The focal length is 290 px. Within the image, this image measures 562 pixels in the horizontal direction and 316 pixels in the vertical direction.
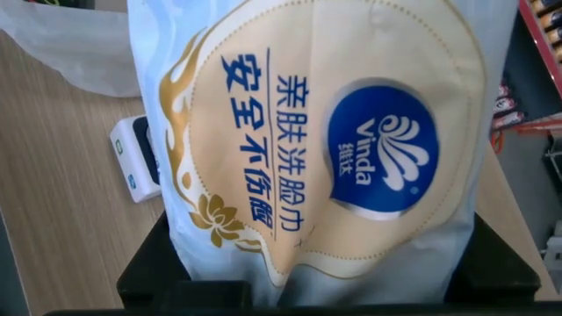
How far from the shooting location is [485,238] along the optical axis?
0.077 meters

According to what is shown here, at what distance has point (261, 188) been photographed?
0.201ft

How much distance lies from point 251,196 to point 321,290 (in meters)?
0.030

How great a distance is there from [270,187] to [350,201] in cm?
1.7

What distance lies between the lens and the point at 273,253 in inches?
2.62

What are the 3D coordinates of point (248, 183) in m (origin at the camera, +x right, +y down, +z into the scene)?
(-0.006, 0.005, 0.061)

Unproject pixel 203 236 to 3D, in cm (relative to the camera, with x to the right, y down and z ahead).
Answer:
(-1.8, 1.9, 6.9)

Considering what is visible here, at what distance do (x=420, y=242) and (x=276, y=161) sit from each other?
0.128 ft

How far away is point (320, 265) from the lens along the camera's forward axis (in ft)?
0.222

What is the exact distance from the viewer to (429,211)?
0.062m

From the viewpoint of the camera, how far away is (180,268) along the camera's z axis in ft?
0.240

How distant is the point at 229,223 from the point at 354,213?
0.028 metres

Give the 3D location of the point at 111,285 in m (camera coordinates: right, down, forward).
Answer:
(-0.192, 0.146, 0.325)

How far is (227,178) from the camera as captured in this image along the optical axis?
0.203 feet

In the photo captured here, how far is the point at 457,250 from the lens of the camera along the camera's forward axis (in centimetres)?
6.9

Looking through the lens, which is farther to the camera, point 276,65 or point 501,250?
point 501,250

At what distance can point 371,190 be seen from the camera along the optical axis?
6.0 centimetres
